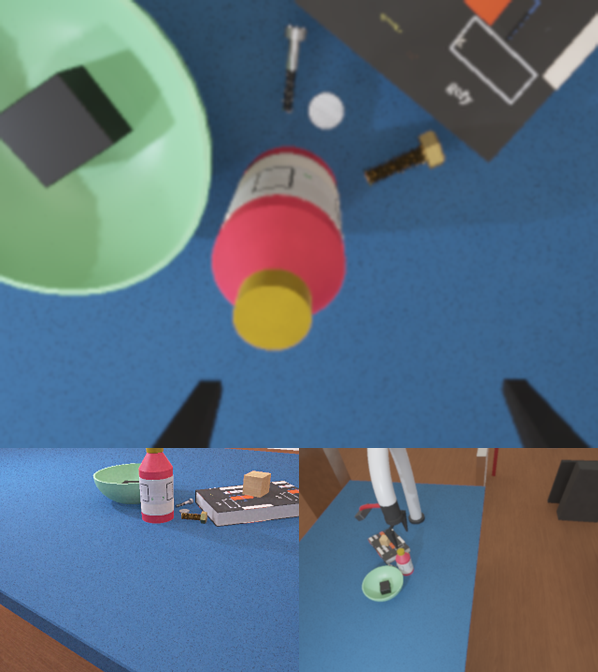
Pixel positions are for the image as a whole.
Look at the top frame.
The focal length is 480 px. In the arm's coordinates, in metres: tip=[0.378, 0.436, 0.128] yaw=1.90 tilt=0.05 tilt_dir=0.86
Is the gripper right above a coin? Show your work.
Coin: at (326, 109)
Where the gripper would land: (340, 198)
Offset right in the image ≈ -0.009 m
Offset up in the image ≈ 0.055 m
Image right, in the arm's axes = (cos(yaw), sin(yaw)) = (cos(1.90), sin(1.90)) = (-0.323, 0.946)
Image up, in the arm's axes = (-sin(yaw), cos(yaw)) = (-0.946, -0.323)
Move = offset right × image right + offset up × image up = -0.009 × (-0.323, 0.946) + 0.055 × (-0.946, -0.323) = (-0.049, -0.026) m
Target = tip + move = (0.378, 0.436) + (-0.049, -0.026) = (0.329, 0.410) m
Distance to move = √((-0.049)² + (-0.026)²) = 0.055 m
Lined up (within 0.02 m)? 0.055 ≥ 0.02, so no
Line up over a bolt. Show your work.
Bolt: at (409, 158)
Where the gripper would land: (340, 198)
Offset right in the image ≈ 0.039 m
Offset up in the image ≈ 0.030 m
Image right, in the arm's axes = (cos(yaw), sin(yaw)) = (cos(1.90), sin(1.90)) = (-0.323, 0.946)
Image up, in the arm's axes = (-sin(yaw), cos(yaw)) = (-0.946, -0.323)
Move = offset right × image right + offset up × image up = 0.039 × (-0.323, 0.946) + 0.030 × (-0.946, -0.323) = (-0.041, 0.027) m
Target = tip + move = (0.378, 0.436) + (-0.041, 0.027) = (0.337, 0.463) m
Distance to move = √((-0.041)² + 0.027²) = 0.049 m
Lined up already (within 0.02 m)? 0.049 ≥ 0.02, so no
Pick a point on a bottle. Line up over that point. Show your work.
Bottle: at (280, 248)
Where the gripper would land: (340, 198)
Offset right in the image ≈ -0.030 m
Offset up in the image ≈ 0.022 m, ignoring height (the point only appears below the landing spot because of the viewpoint)
Image right, in the arm's axes = (cos(yaw), sin(yaw)) = (cos(1.90), sin(1.90)) = (-0.323, 0.946)
Image up, in the arm's axes = (-sin(yaw), cos(yaw)) = (-0.946, -0.323)
Move = offset right × image right + offset up × image up = -0.030 × (-0.323, 0.946) + 0.022 × (-0.946, -0.323) = (-0.011, -0.035) m
Target = tip + move = (0.378, 0.436) + (-0.011, -0.035) = (0.367, 0.401) m
Distance to move = √((-0.011)² + (-0.035)²) = 0.037 m
Lined up already (within 0.02 m)? 0.037 ≥ 0.02, so no
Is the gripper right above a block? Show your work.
Block: at (61, 125)
Where the gripper would land: (340, 198)
Offset right in the image ≈ -0.142 m
Offset up in the image ≈ 0.054 m
Image right, in the arm's axes = (cos(yaw), sin(yaw)) = (cos(1.90), sin(1.90)) = (-0.323, 0.946)
Image up, in the arm's axes = (-sin(yaw), cos(yaw)) = (-0.946, -0.323)
Move = offset right × image right + offset up × image up = -0.142 × (-0.323, 0.946) + 0.054 × (-0.946, -0.323) = (-0.005, -0.152) m
Target = tip + move = (0.378, 0.436) + (-0.005, -0.152) = (0.373, 0.284) m
Distance to move = √((-0.005)² + (-0.152)²) = 0.152 m
Lined up (within 0.02 m)? 0.152 ≥ 0.02, so no
